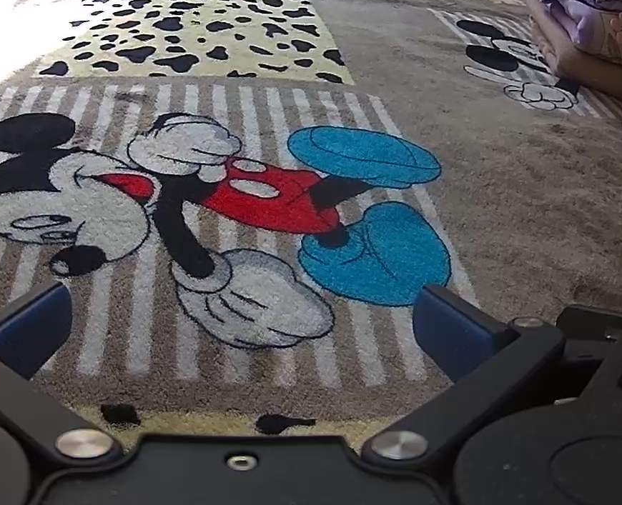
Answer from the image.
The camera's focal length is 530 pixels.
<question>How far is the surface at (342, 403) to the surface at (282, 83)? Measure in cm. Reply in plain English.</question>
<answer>The actual distance between the surface at (342, 403) and the surface at (282, 83) is close to 30.6 centimeters.</answer>
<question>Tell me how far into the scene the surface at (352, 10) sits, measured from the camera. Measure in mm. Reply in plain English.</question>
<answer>In camera coordinates, the surface at (352, 10) has a depth of 632 millimeters.</answer>
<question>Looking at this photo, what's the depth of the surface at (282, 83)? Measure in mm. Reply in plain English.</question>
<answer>From the viewpoint of this photo, the surface at (282, 83) is 453 millimeters away.</answer>
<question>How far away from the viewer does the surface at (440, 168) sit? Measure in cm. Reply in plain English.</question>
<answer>The z-distance from the camera to the surface at (440, 168) is 39.0 centimeters.</answer>
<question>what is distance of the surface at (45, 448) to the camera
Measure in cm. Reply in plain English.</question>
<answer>The distance between the lens and the surface at (45, 448) is 5.9 centimeters.</answer>
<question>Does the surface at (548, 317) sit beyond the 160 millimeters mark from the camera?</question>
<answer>yes</answer>
